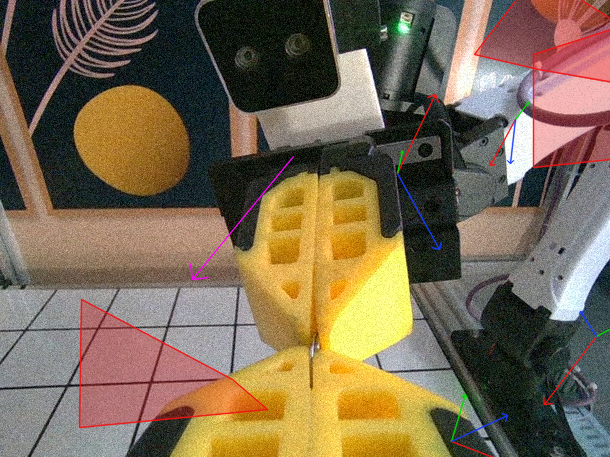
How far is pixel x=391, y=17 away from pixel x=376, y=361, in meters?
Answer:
0.447 meters
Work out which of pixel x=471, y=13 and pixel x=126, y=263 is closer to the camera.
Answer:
pixel x=471, y=13
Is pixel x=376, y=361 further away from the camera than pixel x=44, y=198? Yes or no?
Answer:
no
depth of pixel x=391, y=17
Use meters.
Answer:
0.186 meters
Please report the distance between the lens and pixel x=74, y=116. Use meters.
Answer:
0.575 meters
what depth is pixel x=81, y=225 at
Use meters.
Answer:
0.660 meters
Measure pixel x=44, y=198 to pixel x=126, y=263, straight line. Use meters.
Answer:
0.173 meters
